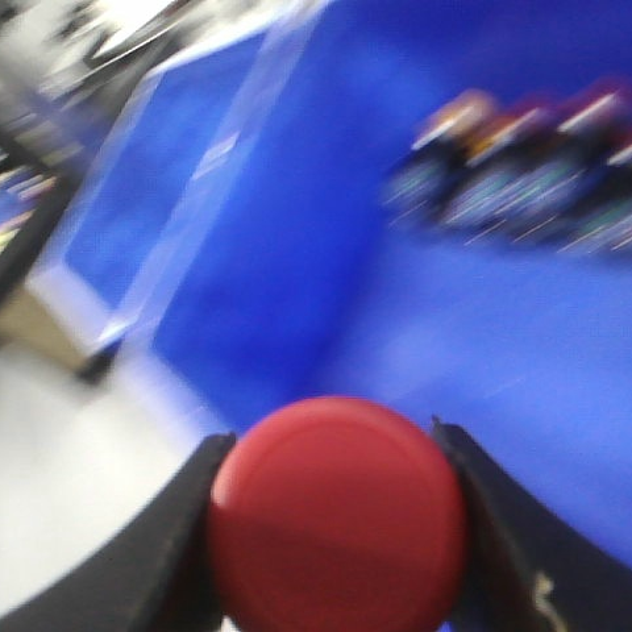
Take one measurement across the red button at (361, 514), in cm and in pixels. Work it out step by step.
Actual span ≈ 3.5 cm
Endpoints: (210, 514), (464, 514)
Span in the image = 464 - 210 = 254 px
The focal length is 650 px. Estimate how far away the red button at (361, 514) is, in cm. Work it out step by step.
Distance from the camera = focal length · actual span / span in the image = 650 · 3.5 / 254 = 9.0 cm
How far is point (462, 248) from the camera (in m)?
0.502
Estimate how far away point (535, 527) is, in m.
0.080
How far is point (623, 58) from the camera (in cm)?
39.7
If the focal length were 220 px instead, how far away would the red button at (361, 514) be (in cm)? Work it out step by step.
Distance from the camera = focal length · actual span / span in the image = 220 · 3.5 / 254 = 3.0 cm
